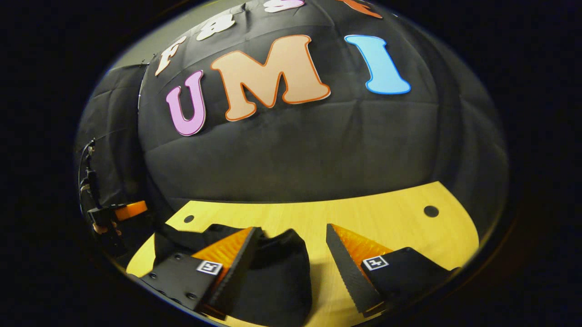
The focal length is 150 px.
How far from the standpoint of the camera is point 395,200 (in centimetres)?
38.9

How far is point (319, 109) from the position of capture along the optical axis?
40.1 centimetres

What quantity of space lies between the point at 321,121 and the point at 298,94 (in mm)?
121

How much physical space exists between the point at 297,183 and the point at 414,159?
46.1 cm

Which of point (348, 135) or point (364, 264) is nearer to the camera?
point (364, 264)

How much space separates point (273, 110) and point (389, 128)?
37.9cm

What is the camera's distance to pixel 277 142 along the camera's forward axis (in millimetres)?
473

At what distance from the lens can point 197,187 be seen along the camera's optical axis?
0.640 m

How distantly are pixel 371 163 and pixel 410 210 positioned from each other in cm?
21.9

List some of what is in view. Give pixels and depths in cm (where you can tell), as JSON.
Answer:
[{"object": "counter", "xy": [386, 214], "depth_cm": 35.0}, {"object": "garment", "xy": [277, 268]}]

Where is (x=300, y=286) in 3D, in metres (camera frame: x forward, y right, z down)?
(0.206, 0.022, 0.229)

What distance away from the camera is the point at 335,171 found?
482 mm

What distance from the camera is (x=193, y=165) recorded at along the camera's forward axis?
58.2cm

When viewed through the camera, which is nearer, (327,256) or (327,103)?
(327,256)

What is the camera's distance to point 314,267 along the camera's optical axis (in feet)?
0.849

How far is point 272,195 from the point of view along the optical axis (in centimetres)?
57.4

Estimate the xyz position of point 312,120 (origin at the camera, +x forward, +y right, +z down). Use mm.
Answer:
(420, 74, -198)
